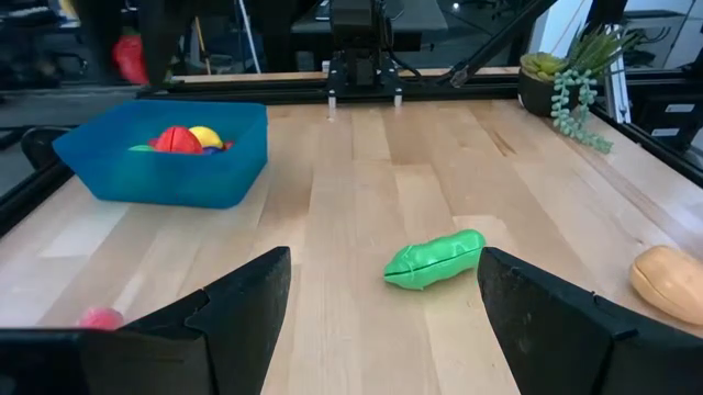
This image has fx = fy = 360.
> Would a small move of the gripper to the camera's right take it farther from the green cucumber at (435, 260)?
No
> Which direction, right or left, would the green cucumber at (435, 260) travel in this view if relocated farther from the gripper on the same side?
Right
